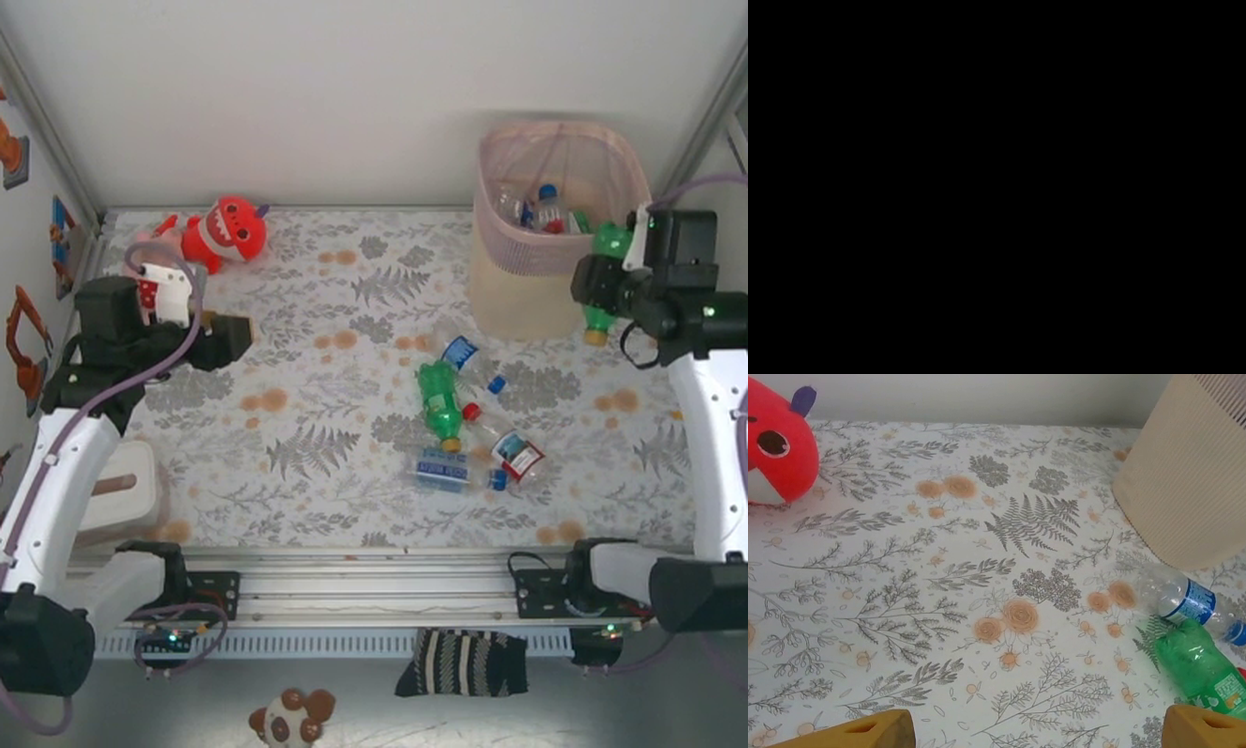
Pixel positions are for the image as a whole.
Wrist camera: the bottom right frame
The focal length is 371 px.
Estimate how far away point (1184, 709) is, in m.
0.085
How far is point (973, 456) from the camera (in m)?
0.517
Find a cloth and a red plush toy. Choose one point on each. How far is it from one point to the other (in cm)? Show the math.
Cloth: at (1054, 635), depth ~ 40.8 cm
Red plush toy: at (772, 447), depth ~ 32.3 cm
Gap in the image plane ~ 30.9 cm
Depth gap = 40.8 - 32.3 = 8.5 cm
Straight-line distance = sqrt(gap in the image plane**2 + depth gap**2) = sqrt(30.9**2 + 8.5**2) = 32.0 cm
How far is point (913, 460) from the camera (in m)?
0.475
